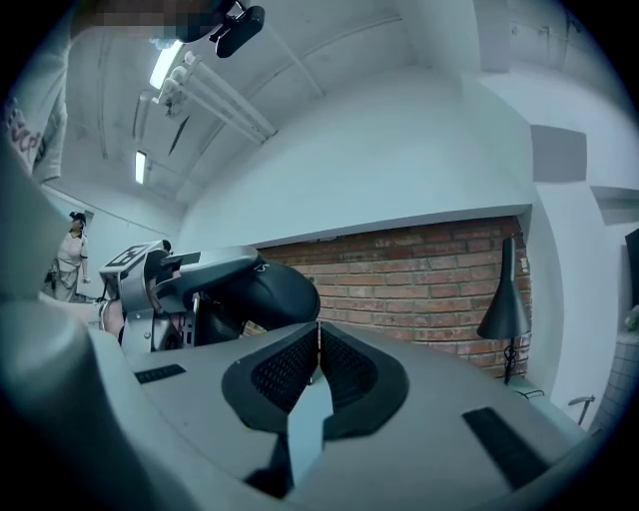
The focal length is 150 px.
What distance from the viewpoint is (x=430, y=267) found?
0.548m

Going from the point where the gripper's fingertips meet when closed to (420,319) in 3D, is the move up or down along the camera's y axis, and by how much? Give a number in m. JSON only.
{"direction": "down", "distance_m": 0.219}

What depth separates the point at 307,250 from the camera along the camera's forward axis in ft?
3.019

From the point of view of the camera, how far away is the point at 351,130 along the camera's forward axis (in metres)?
0.836

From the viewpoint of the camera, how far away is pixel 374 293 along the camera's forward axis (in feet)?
2.121

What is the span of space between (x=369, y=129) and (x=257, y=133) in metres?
1.485

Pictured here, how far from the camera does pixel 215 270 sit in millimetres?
122

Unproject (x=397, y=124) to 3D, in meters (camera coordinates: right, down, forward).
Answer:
(0.442, -0.735, 0.655)

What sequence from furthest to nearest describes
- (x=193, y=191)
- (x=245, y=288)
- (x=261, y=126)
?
(x=193, y=191), (x=261, y=126), (x=245, y=288)

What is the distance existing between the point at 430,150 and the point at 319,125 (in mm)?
960

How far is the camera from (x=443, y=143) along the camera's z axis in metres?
0.499

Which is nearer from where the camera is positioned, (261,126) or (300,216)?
(300,216)

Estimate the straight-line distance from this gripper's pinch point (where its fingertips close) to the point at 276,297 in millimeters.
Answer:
42

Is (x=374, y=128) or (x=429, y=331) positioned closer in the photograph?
(x=429, y=331)

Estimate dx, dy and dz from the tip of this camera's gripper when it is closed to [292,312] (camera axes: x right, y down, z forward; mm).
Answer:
(-18, 1, 22)

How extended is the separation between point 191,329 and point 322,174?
94.1cm

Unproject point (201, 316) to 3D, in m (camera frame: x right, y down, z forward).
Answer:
(-0.132, 0.071, 0.134)

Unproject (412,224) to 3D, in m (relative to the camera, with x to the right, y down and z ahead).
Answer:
(0.395, -0.122, 0.584)

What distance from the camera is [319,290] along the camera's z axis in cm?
80.1

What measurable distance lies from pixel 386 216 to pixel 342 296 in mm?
426

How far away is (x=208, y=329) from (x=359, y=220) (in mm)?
640

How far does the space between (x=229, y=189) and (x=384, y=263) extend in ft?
6.522

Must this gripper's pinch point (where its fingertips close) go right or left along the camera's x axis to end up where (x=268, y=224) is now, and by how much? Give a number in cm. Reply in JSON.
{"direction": "left", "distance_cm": 36.4}

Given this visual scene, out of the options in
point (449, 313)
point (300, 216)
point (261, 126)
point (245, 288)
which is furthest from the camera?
point (261, 126)

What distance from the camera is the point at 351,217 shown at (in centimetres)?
67.7

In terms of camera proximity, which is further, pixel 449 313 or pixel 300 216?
pixel 300 216

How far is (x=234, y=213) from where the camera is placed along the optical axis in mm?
1401
